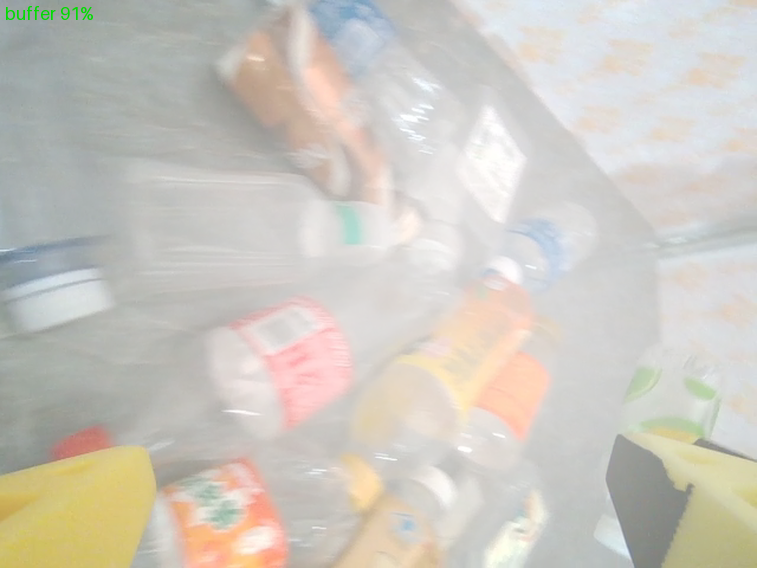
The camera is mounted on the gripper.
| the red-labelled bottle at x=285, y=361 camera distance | 0.213 m |
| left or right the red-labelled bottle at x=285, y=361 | left |
